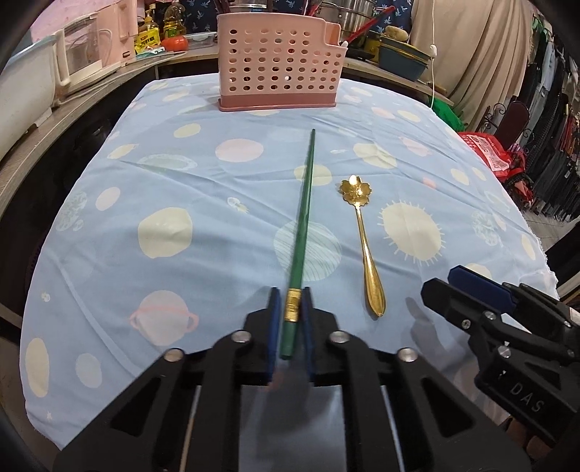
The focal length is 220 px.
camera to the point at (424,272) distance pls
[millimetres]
146
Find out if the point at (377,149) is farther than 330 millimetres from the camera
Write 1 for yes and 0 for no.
0
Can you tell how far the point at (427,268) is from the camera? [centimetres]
14.9
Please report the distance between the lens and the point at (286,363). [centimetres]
10.5
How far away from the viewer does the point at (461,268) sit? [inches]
4.9
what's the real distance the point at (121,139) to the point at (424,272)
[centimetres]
37.7
